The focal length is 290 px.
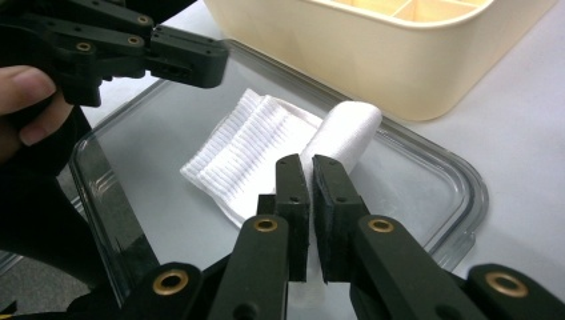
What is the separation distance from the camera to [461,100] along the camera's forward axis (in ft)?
0.635

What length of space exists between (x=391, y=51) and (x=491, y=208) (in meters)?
0.098

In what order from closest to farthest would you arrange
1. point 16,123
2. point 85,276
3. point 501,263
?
point 501,263, point 16,123, point 85,276

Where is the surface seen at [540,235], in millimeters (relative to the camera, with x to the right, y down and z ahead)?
(124, 36, 138)

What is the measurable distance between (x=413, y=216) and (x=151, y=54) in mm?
167

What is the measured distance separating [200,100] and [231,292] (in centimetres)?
25.1

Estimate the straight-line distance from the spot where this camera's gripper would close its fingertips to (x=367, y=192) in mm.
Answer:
76

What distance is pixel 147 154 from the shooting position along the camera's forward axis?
252mm

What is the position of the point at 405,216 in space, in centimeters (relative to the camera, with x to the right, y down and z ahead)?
(6.8, 3.1, 15.9)

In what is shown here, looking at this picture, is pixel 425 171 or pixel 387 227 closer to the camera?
pixel 387 227

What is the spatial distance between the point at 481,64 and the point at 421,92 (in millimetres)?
47

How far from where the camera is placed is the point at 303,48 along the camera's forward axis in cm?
22.0

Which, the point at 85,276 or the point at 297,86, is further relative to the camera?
the point at 85,276

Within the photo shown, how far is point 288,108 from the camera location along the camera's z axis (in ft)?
0.703

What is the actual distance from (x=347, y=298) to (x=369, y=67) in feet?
0.432

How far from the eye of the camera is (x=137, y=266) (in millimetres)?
189

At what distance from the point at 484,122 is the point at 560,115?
3.8 cm

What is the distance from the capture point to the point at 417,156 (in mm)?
178

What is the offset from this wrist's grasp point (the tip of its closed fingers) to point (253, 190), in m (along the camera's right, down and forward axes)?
(-0.027, 0.013, 0.075)

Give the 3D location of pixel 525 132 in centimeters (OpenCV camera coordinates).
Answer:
(14.3, -1.6, 16.9)

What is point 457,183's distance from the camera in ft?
0.528

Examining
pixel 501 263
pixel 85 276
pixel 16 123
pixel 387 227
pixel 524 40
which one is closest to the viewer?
pixel 387 227

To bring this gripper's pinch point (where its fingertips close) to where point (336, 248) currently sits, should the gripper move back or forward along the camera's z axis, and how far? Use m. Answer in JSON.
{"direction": "back", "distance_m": 0.040}

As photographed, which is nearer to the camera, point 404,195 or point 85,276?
point 404,195

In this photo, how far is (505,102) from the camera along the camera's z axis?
0.184 metres

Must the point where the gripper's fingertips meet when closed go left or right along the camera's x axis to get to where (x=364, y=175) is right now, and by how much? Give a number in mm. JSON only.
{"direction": "right", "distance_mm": 43}

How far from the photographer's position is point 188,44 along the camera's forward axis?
0.156 meters
